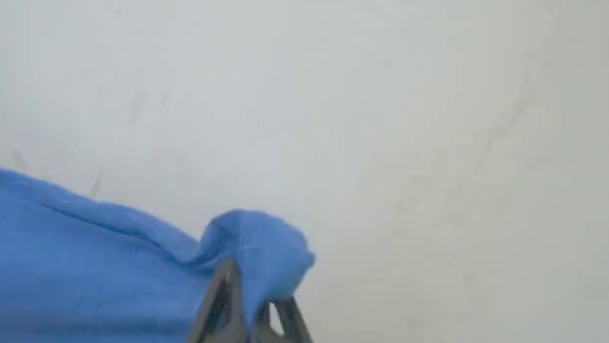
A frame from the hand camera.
**Question:** In the actual world, pixel 170,90 is how far from pixel 297,157?
**Answer:** Close to 9.7 cm.

**Question:** Estimate the real-world distance between pixel 348,186 and pixel 499,123.
**Answer:** About 9.6 cm apart.

**Question:** Find the distance between pixel 499,123 and the camera.
**Answer:** 30.1 cm.

**Question:** Camera-to-pixel 205,17 range?
**Answer:** The camera is 30.8 cm from pixel 205,17.

**Question:** Between pixel 491,287 and pixel 205,17, how far is it?
**Answer:** That's roughly 25.6 cm.

**Question:** Can you tell how far pixel 348,186 is from the camera?
**Answer:** Approximately 32.5 cm.

